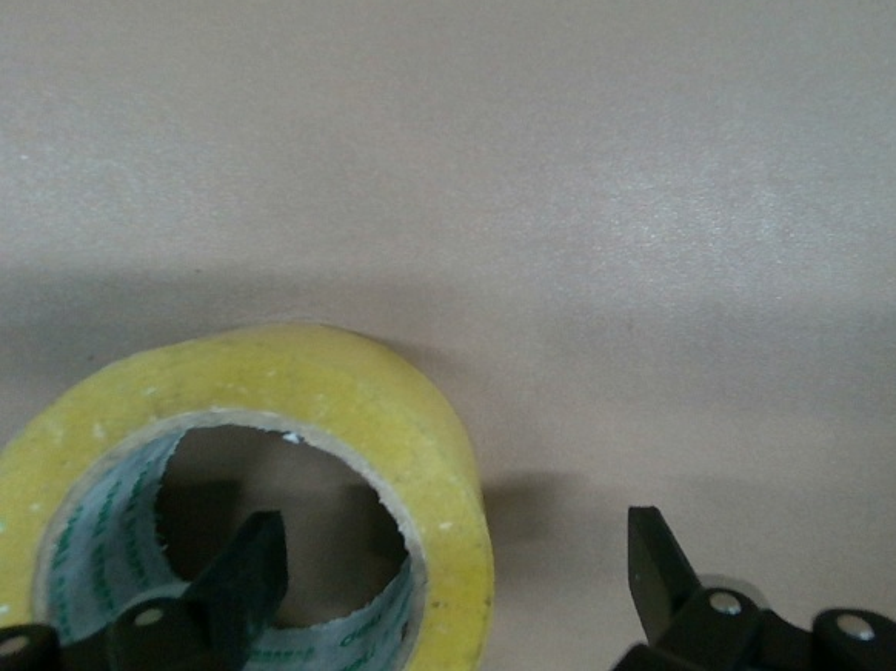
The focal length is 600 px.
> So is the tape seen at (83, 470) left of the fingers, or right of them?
left
